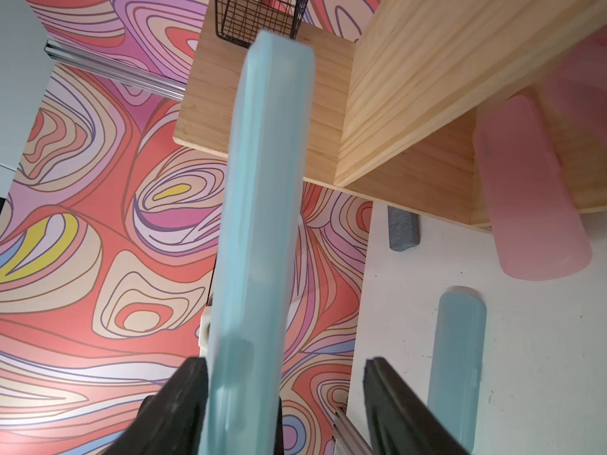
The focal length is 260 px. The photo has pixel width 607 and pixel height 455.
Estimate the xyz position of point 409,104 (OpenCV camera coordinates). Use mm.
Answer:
(88, -96, 219)

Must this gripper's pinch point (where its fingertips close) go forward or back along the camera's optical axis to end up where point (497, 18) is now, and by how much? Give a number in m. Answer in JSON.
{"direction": "forward", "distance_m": 0.057}

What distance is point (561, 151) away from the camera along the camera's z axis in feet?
1.003

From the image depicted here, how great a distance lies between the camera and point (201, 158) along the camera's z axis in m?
0.717

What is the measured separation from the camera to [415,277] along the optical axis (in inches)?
22.26

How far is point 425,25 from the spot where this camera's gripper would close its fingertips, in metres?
0.270

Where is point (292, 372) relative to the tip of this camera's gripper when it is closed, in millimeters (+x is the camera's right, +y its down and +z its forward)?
(-30, 336, 631)

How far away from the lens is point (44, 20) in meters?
0.572

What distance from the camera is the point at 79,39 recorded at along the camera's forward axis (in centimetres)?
61.2

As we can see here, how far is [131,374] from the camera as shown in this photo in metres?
0.606

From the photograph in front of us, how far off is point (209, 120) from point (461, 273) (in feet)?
1.530

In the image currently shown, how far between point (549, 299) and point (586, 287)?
39 mm

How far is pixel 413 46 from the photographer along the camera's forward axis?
233 mm

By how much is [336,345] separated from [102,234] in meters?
0.701

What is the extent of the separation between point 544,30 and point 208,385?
20.3 cm

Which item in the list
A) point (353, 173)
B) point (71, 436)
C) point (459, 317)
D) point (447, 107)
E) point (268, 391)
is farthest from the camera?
point (71, 436)

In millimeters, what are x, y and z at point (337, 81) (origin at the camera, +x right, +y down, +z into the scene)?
(46, -190, 357)

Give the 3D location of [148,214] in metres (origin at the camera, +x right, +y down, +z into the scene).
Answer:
(-0.416, -0.034, 0.660)

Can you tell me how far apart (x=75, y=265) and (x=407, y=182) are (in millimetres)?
760

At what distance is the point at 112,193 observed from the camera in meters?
0.640

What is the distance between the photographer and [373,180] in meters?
0.353

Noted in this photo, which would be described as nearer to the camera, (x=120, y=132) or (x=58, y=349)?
(x=58, y=349)

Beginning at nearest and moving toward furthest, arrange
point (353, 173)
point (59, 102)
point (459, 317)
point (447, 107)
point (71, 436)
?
point (447, 107), point (353, 173), point (459, 317), point (71, 436), point (59, 102)

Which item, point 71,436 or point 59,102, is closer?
point 71,436

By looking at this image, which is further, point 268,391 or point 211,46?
point 211,46

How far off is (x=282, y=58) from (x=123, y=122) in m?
0.790

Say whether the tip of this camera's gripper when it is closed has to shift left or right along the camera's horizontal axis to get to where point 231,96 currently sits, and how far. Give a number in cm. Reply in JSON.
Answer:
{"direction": "left", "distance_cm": 8.5}
